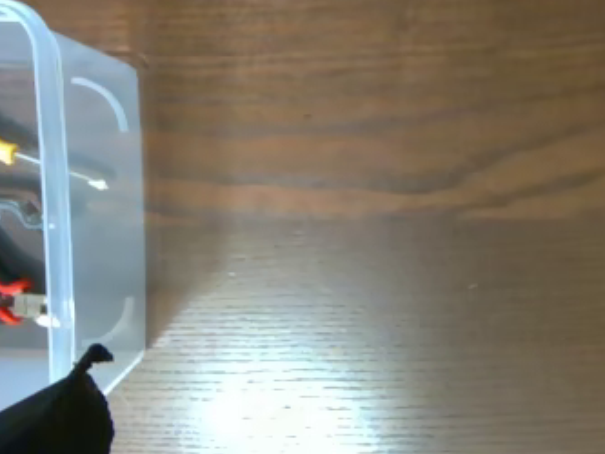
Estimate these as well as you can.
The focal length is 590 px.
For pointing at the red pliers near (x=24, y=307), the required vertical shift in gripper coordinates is down.
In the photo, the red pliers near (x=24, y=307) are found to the left of the gripper.
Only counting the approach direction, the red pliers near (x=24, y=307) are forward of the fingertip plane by 19.1 centimeters.
